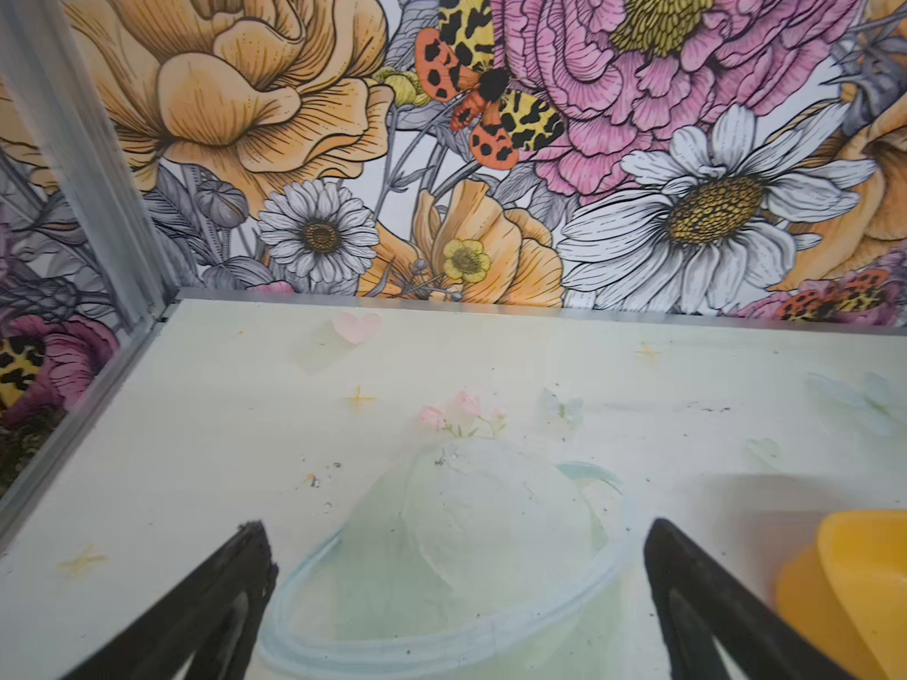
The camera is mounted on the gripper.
Give the along-axis distance from the fingertip plane to the bin @ (900,577). Use centimeters. Reply in plain English. Answer: Looking down the gripper's axis, the fingertips are behind the bin @ (900,577) by 11.9 cm.
How far sideways must you move the gripper to be aligned with the bin @ (900,577) in centimeters? Reply in plain English. Answer: The side offset from the fingertips to the bin @ (900,577) works out to 33.6 cm right.
Does the robot need to move its hand up or down, as its camera sees things, to point at the bin @ (900,577)? Reply in plain English. Answer: For the jaws to point directly at the bin @ (900,577), the camera frame direction is down.
